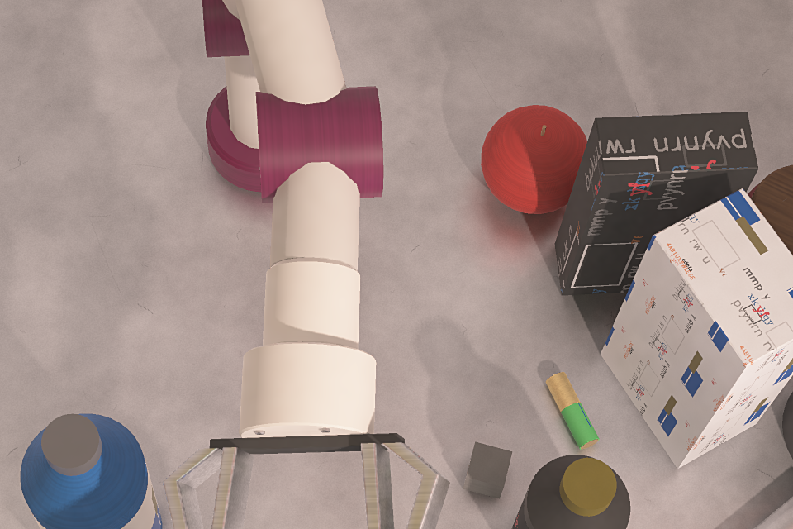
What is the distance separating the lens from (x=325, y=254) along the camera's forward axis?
0.81 meters

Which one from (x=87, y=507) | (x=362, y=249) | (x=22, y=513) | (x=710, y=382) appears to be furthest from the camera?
(x=362, y=249)

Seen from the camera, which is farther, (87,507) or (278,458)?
(278,458)

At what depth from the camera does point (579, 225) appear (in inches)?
39.72

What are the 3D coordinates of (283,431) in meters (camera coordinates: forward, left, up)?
(0.794, 0.056, -0.083)

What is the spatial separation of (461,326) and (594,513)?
8.38 inches

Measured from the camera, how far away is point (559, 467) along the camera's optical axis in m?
0.92

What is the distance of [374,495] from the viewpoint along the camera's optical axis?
0.78m

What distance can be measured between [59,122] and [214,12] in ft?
0.75

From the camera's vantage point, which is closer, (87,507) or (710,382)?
(87,507)

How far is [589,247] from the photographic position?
1017 mm

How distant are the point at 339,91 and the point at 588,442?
1.030 ft

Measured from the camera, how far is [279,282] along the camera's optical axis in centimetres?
81.4

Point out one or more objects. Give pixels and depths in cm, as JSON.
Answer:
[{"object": "box", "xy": [645, 190], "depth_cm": 95.1}, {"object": "cube", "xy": [487, 469], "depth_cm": 100.3}]

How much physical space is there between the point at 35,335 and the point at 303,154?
12.24 inches

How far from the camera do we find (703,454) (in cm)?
104.0

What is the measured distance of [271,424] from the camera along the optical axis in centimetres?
78.1

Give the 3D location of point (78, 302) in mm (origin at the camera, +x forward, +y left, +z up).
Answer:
(1064, 210, -25)
